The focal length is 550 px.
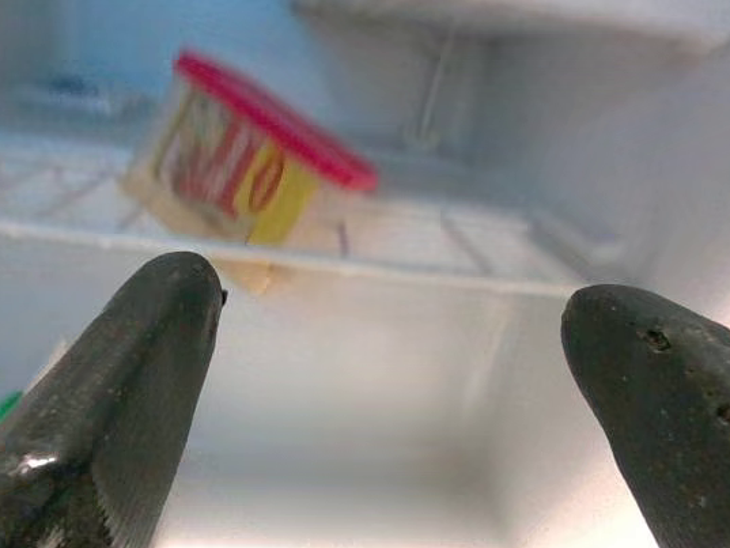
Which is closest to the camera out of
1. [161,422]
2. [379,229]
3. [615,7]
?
[161,422]

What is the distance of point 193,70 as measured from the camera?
0.220m

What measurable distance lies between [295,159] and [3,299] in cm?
19.5

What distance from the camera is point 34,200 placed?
22.3 centimetres

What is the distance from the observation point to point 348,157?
23.2 centimetres

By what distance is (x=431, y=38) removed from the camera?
41.3 centimetres

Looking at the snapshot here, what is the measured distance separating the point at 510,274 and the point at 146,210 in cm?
16.4

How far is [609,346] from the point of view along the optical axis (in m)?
0.088

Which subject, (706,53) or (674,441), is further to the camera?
(706,53)

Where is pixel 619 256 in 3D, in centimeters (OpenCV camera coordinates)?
(11.2, -0.8, 24.4)

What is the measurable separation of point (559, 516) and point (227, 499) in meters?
0.185

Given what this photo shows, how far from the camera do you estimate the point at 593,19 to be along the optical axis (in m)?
0.188

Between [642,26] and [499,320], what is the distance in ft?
0.614

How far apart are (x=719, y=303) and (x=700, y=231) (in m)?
0.027

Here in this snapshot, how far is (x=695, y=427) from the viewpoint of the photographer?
7.0 cm

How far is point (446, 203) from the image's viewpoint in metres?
0.325

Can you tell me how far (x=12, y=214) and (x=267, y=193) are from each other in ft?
0.316

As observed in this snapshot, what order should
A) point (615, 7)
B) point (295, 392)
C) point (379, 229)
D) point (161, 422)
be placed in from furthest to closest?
point (295, 392) > point (379, 229) > point (615, 7) > point (161, 422)

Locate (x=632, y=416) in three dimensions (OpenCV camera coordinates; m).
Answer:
(0.040, 0.021, 0.083)

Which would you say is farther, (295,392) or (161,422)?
(295,392)

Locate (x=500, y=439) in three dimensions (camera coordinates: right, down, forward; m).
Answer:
(0.083, 0.102, 0.344)

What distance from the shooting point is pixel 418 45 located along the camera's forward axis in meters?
0.415

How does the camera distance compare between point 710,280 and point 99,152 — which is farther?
point 99,152
